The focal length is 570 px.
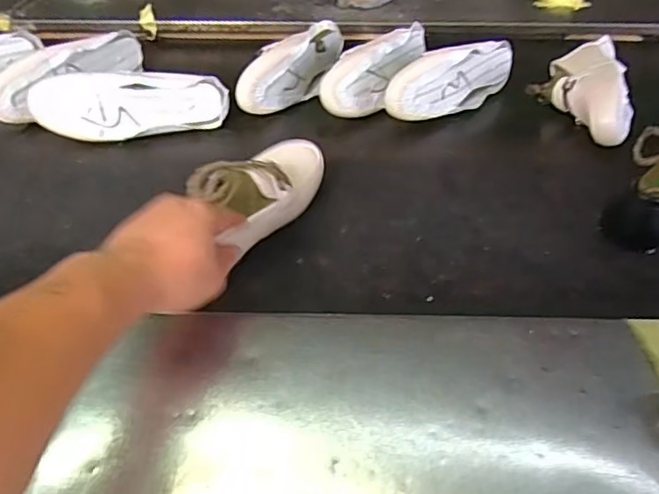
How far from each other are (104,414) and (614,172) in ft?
2.056

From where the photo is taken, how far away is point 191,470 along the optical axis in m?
0.376

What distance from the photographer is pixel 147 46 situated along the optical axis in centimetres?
104.2

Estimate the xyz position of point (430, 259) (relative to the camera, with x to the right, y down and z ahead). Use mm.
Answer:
(104, 13, 586)

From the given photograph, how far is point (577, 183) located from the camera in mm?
686

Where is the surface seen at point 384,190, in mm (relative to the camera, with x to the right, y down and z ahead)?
(65, -67, 681)

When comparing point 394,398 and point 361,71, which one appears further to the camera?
point 361,71

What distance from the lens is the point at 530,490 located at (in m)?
0.361

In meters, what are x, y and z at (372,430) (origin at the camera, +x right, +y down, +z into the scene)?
(0.030, 0.126, 0.394)

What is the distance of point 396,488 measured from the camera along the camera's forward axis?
1.193 ft

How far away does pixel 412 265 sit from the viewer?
58.1cm

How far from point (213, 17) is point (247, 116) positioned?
35.4 centimetres

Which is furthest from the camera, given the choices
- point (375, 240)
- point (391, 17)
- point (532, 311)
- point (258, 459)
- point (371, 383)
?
point (391, 17)

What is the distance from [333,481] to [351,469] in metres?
0.015

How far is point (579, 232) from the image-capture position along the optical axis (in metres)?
0.617

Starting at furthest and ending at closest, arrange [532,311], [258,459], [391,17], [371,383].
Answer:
[391,17], [532,311], [371,383], [258,459]

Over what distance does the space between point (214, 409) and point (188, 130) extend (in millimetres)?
470

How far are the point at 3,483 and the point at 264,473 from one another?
0.169 meters

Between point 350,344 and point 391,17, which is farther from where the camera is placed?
point 391,17

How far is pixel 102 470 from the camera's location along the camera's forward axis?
0.375 metres

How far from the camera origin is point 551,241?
60.8cm

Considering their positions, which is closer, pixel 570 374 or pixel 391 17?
pixel 570 374

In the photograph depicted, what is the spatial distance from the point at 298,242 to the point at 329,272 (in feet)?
0.179
